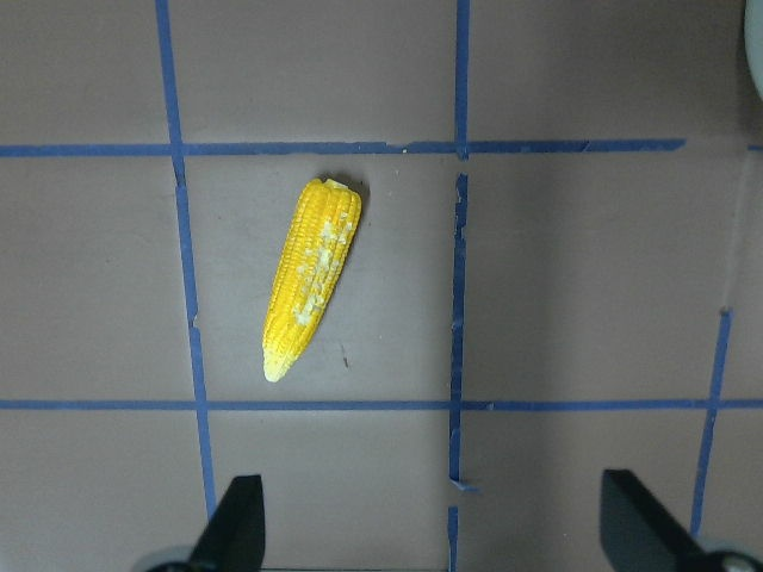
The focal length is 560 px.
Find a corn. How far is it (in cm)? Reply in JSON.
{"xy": [327, 215], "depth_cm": 44.6}
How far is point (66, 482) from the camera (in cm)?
57.2
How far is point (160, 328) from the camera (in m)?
0.517
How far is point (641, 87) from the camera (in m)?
0.444
